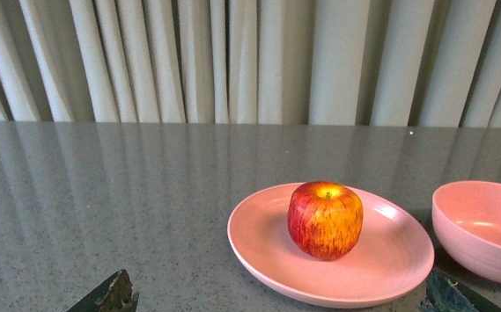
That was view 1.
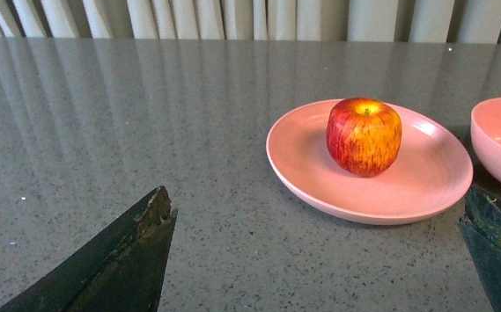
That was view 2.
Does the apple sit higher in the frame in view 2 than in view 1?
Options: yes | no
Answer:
yes
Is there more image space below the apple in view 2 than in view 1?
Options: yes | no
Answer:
yes
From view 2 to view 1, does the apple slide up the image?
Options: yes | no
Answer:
no
